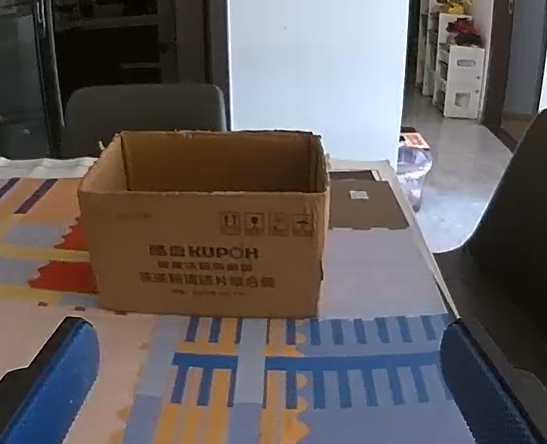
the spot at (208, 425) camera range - 360 mm
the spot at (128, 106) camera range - 950 mm
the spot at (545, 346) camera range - 717 mm
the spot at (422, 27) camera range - 3831 mm
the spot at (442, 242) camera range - 1977 mm
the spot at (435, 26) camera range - 3626 mm
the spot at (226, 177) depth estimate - 546 mm
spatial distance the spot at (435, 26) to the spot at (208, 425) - 4032 mm
